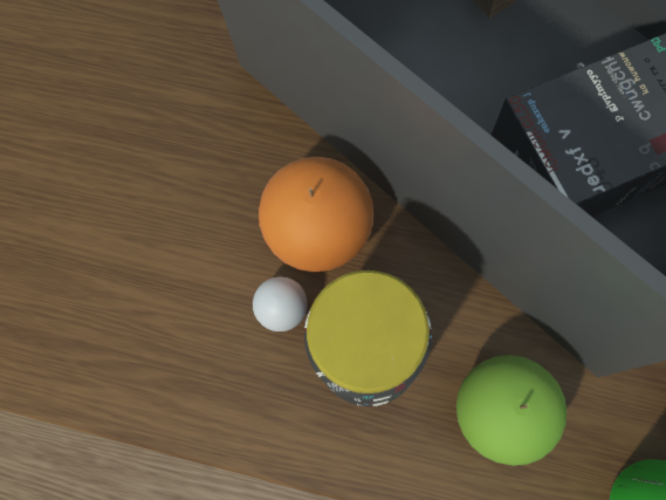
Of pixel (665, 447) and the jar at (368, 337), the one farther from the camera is pixel (665, 447).
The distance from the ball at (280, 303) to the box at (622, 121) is 27 centimeters.
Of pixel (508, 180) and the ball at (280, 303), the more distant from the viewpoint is the ball at (280, 303).
